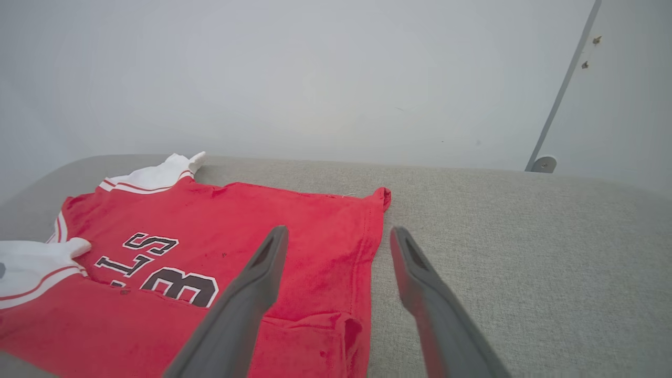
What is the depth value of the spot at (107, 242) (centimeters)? Around 29.9 cm.
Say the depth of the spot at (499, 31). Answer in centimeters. Around 37.0 cm.
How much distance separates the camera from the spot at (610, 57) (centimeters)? 37.0 cm.
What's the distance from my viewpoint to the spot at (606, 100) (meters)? It's 0.410 m away.
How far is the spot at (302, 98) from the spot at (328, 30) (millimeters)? Roughly 132 mm.
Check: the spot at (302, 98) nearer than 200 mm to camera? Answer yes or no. no
